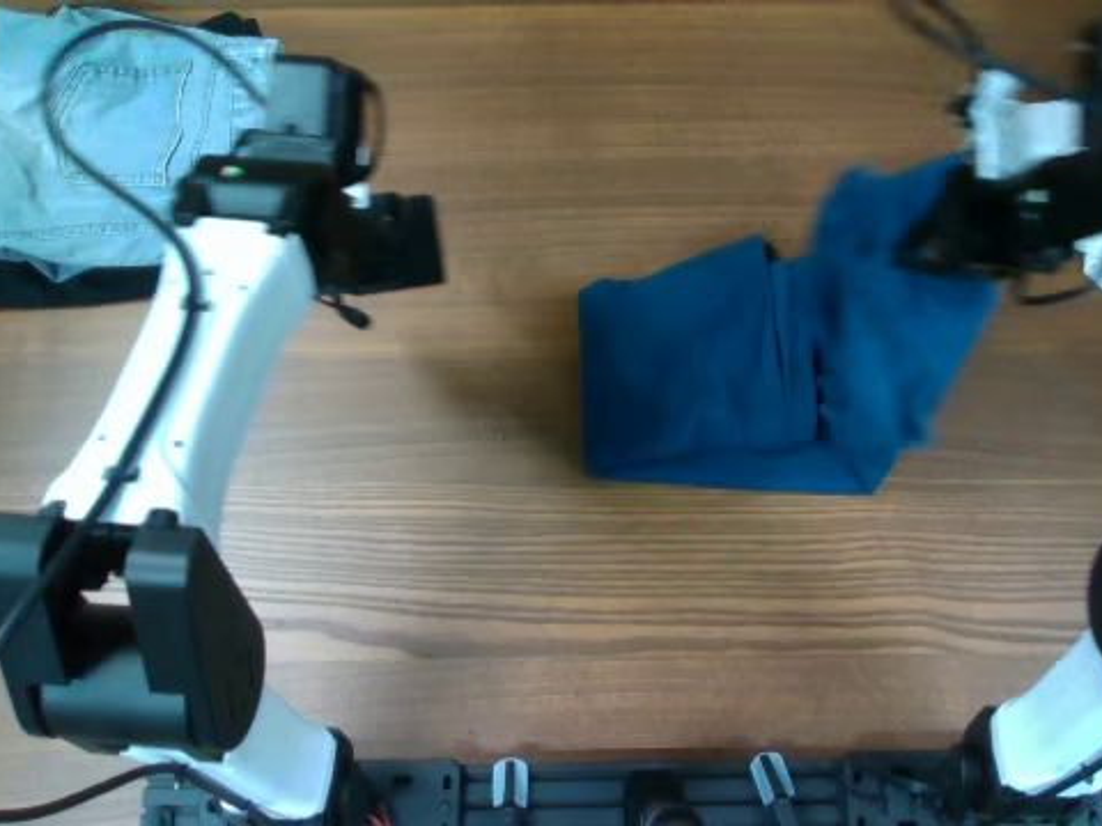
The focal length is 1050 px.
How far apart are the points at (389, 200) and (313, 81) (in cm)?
13.6
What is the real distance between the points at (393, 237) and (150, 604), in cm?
37.3
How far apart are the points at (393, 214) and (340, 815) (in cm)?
41.1
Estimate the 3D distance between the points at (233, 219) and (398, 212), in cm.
20.8
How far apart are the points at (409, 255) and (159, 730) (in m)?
0.379
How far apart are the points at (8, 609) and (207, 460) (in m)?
0.097
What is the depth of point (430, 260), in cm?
75.8
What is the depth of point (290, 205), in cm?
54.2
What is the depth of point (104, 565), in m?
0.465
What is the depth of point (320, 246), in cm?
57.1
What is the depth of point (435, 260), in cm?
75.8
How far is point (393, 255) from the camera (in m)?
0.736
